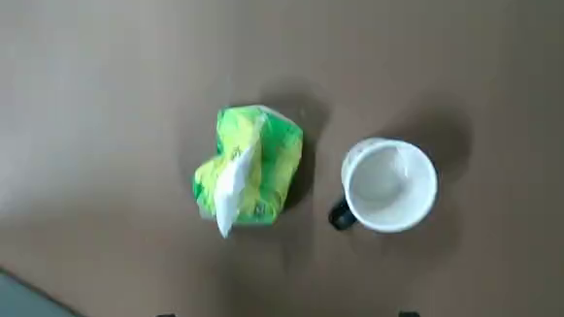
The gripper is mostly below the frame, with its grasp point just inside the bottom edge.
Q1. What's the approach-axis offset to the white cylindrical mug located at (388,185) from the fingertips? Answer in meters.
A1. around 0.322 meters

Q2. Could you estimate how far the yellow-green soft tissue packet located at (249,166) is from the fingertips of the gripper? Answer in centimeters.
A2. around 25.3 centimeters

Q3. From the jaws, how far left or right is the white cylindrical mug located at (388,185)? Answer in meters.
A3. right by 0.104 meters

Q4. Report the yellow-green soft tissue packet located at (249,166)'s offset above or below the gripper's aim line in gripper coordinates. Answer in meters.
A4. up by 0.046 meters

